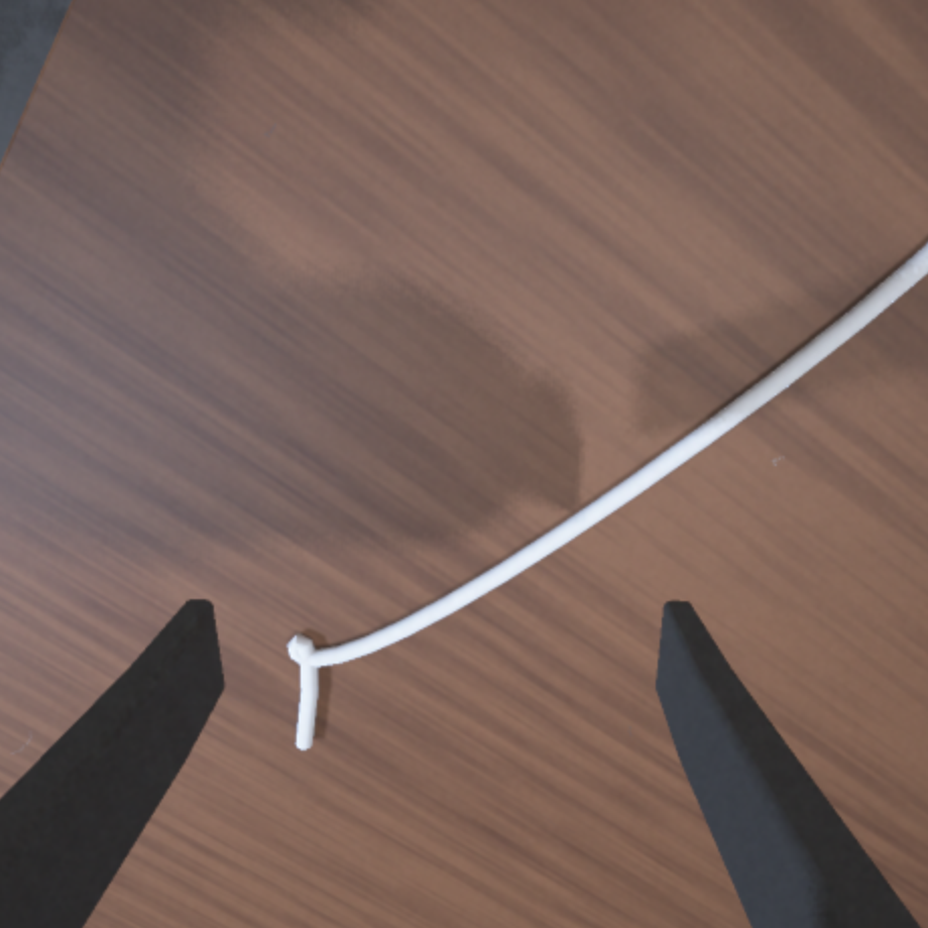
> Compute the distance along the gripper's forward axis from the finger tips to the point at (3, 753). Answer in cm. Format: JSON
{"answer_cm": 9.4}
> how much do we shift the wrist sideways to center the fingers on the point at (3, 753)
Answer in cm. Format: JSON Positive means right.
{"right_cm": -17.4}
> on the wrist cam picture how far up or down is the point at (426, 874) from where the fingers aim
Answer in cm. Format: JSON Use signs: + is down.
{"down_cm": 16.6}
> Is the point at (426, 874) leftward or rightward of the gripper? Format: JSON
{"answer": "left"}
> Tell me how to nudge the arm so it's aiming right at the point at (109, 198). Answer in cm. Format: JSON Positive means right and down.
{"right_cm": -9.4, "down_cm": -8.5}
